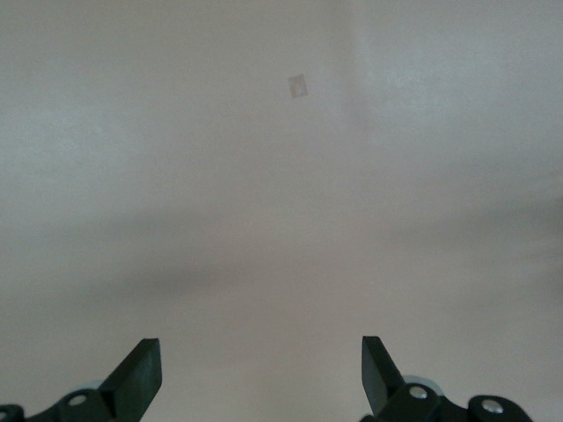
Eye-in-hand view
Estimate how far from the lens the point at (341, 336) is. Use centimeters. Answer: The point at (341, 336) sits about 56.0 cm away.
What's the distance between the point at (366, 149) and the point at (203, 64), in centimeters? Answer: My estimate is 25.8 cm.
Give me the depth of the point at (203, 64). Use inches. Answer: About 18.4 in from the camera.
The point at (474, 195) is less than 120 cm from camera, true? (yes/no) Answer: yes
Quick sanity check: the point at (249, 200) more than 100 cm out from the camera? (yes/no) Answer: no
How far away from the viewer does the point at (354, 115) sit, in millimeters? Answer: It's roughly 488 mm from the lens.
